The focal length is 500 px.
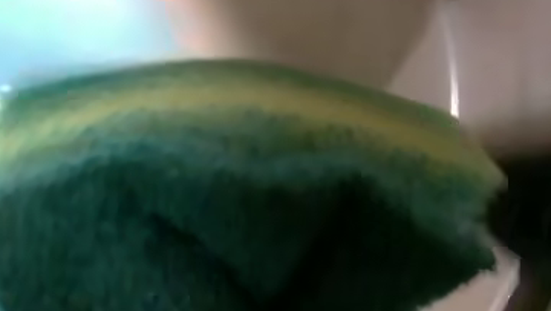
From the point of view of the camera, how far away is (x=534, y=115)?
12.6cm

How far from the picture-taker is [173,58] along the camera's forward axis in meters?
0.080

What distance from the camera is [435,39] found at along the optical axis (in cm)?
10.3

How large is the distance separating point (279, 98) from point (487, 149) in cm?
6.3

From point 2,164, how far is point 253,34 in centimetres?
4.5

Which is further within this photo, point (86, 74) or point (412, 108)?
point (412, 108)

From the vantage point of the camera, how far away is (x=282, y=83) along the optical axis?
0.090 meters

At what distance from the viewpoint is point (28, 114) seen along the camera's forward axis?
75 millimetres

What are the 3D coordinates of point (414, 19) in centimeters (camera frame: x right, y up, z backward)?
(2.7, 2.6, -9.9)

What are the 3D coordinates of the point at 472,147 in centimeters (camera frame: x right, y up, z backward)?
(4.3, 0.2, -10.9)

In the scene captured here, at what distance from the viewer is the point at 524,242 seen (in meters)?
0.103

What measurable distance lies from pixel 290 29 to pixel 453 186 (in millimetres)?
49

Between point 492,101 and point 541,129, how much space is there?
0.073 ft

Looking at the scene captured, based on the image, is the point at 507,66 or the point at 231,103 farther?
the point at 507,66

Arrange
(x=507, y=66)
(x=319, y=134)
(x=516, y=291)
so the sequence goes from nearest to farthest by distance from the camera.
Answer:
(x=319, y=134) < (x=507, y=66) < (x=516, y=291)

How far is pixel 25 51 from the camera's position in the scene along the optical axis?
0.230 feet

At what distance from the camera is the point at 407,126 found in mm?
103
